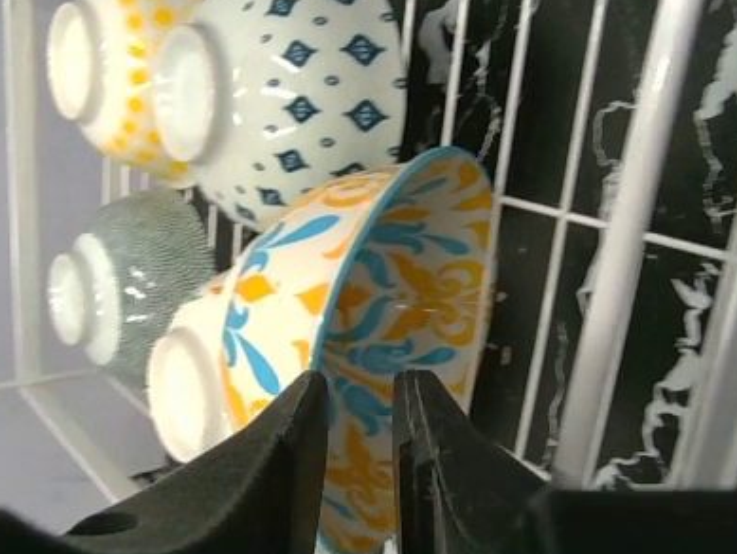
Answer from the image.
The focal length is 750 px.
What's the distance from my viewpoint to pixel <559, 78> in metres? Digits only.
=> 0.271
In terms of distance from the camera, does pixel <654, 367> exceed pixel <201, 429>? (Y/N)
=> N
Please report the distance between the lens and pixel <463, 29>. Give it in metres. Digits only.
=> 0.303
